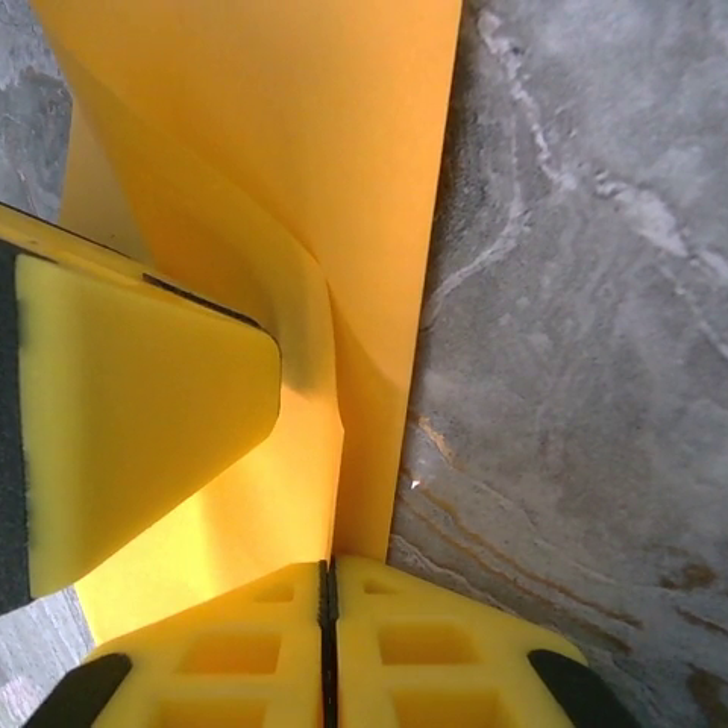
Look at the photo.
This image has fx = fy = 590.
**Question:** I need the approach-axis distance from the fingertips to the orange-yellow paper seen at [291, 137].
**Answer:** 2.3 cm

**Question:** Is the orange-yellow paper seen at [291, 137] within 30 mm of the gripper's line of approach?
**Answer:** no

